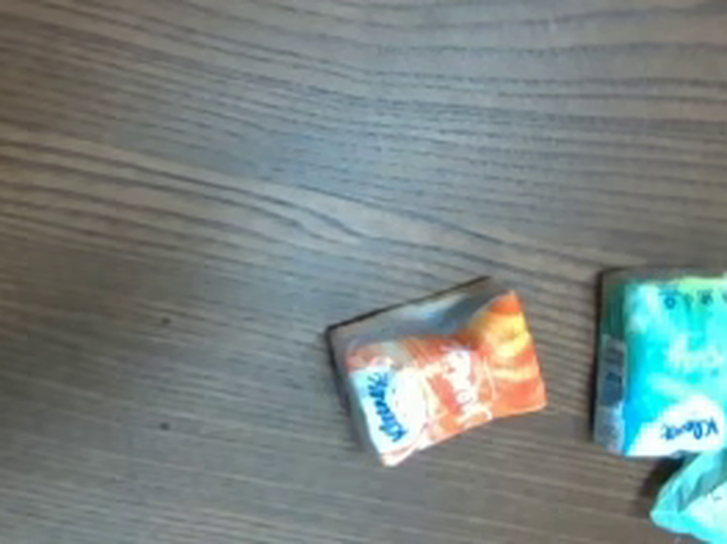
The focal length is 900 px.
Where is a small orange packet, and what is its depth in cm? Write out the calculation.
Position in the image: (438, 357)
Edge pixels: (346, 402), (532, 340)
Size in the image = sqrt((532 - 346)**2 + (402 - 340)**2) = 196 px
Actual size ~ 7.6 cm
Distance from the camera = focal length * actual size / size in the image = 900 * 7.6 / 196 = 34.9 cm
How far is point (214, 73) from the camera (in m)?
0.348
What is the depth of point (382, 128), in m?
0.360
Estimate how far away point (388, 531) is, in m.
0.382
